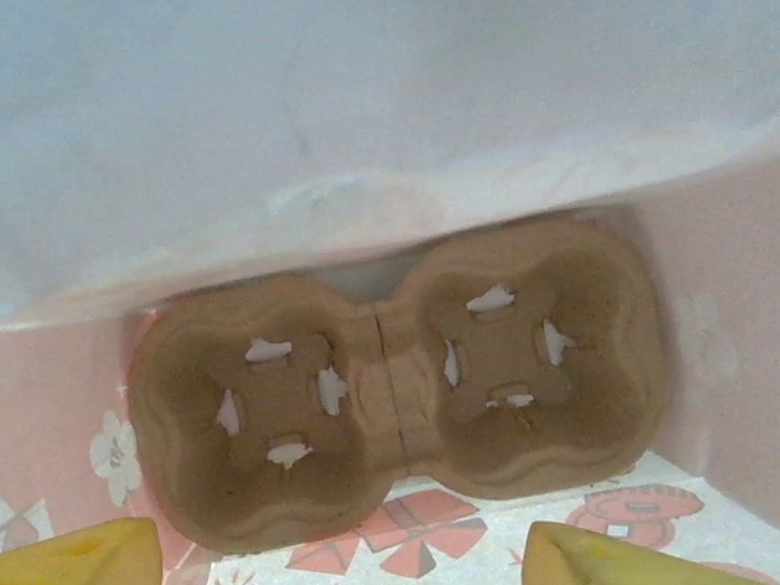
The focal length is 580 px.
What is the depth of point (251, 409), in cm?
27.8
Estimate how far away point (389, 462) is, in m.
0.234
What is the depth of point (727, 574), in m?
0.073
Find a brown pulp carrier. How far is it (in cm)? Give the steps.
Pixel: (398, 379)
Edge pixels: (136, 438), (662, 330)
Size in the image = sqrt((662 - 136)**2 + (438 - 330)**2) = 537 px
True size ~ 22.0 cm
Distance from the camera = focal length * true size / size in the image = 580 * 22.0 / 537 = 23.8 cm
